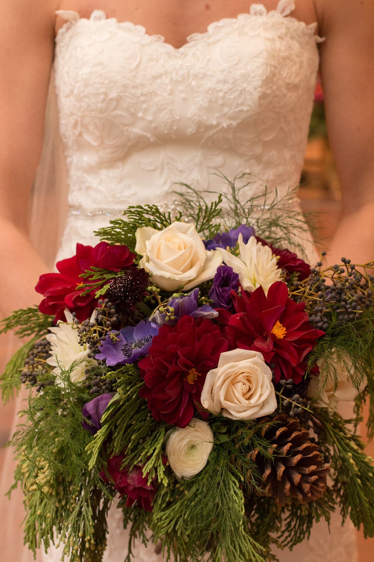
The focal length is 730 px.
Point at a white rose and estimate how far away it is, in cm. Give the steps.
Pixel: (175, 255)
Opposite edges: (136, 240), (214, 272)
Apparent span = √((214 − 136)² + (272 − 240)²) = 84 px
Real span ≈ 7.1 cm
Depth = focal length × real span ÷ apparent span = 730 × 7.1 ÷ 84 = 61.7 cm
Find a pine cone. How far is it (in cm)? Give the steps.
Pixel: (291, 463)
Opposite edges: (276, 416), (303, 503)
Apparent span = √((303 − 276)² + (503 − 416)²) = 91 px
Real span ≈ 7.1 cm
Depth = focal length × real span ÷ apparent span = 730 × 7.1 ÷ 91 = 57.0 cm
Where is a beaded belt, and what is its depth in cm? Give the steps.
Pixel: (167, 209)
Opposite edges: (68, 212), (298, 204)
Apparent span = √((298 − 68)² + (212 − 204)²) = 230 px
Real span ≈ 28.5 cm
Depth = focal length × real span ÷ apparent span = 730 × 28.5 ÷ 230 = 90.5 cm
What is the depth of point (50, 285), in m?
0.645
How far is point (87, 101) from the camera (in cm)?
85.6
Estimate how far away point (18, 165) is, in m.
0.848
